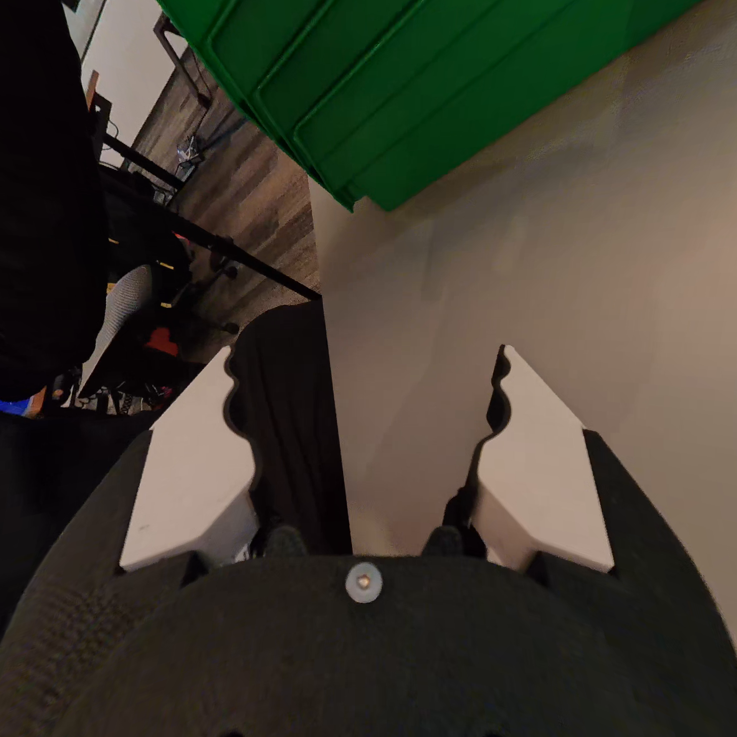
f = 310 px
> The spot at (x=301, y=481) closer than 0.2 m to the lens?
No
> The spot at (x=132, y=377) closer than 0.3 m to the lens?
No
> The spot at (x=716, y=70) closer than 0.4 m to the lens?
Yes
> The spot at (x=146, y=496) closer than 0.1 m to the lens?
Yes
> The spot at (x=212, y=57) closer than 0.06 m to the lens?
No
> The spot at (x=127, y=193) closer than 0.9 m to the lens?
Yes
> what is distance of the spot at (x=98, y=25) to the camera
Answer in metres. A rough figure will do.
It's 3.35 m away.
